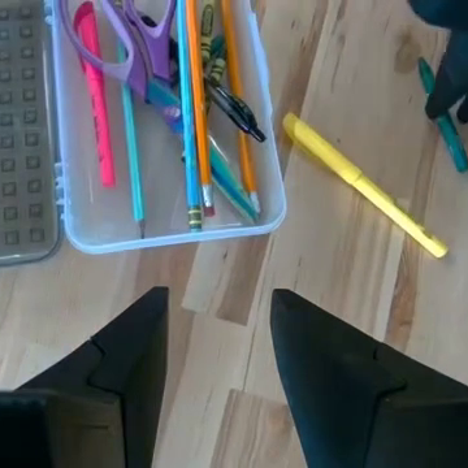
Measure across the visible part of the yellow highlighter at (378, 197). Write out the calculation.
Real size ≈ 13.7 cm
Endpoints: (284, 120), (446, 253)
Size in pixels = √((446 − 284)² + (253 − 120)²) = 210 px
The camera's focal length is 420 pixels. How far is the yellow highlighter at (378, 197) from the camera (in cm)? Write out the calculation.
Distance from the camera = focal length × real size ÷ size in pixels = 420 × 13.7 ÷ 210 = 27.4 cm
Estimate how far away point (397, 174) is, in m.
0.289
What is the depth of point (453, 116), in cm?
29.6
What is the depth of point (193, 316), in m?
0.271
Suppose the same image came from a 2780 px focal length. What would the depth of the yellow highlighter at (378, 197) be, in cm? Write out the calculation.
Distance from the camera = focal length × real size ÷ size in pixels = 2780 × 13.7 ÷ 210 = 181.4 cm
